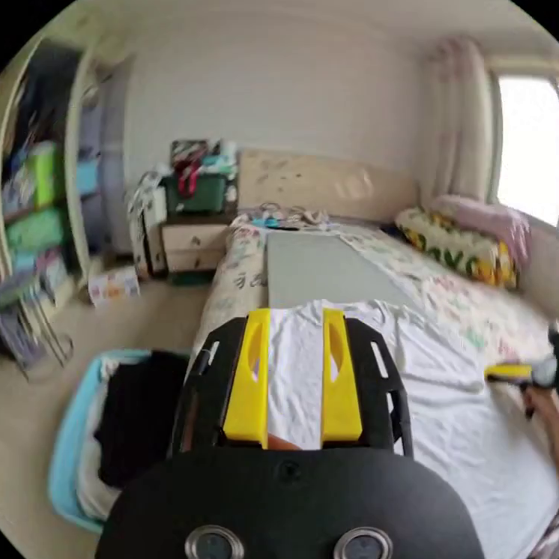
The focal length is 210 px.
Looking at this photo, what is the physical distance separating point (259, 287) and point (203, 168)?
1.901 meters

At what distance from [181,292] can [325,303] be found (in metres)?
1.848

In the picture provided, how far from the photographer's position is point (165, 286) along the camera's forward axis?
7.367ft

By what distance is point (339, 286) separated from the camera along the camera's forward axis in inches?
37.86

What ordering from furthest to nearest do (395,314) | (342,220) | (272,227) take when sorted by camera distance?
(342,220) > (272,227) > (395,314)

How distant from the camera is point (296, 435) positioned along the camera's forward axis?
327mm

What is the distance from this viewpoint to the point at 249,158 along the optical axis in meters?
2.492

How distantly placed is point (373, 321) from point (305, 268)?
529 millimetres

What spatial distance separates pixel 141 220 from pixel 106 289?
829mm

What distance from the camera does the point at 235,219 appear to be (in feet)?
7.087

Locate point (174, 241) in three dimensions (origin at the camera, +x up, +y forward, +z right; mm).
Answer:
(417, 2073, -1105)

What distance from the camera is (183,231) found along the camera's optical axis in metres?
2.042

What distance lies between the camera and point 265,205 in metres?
2.248

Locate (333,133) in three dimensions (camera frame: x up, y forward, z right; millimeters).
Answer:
(2043, 2509, 692)

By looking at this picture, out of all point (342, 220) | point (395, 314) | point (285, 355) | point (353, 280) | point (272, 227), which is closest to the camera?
point (285, 355)

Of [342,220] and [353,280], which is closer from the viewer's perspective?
[353,280]

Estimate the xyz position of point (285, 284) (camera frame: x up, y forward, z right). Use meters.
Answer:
(-0.021, 0.940, 0.028)

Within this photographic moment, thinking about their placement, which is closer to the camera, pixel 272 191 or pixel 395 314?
pixel 395 314

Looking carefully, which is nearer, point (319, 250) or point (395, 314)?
point (395, 314)

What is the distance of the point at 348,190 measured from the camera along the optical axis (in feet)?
9.245

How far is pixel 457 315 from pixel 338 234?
57.11 inches

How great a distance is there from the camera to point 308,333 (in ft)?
1.999

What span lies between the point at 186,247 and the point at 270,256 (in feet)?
4.171
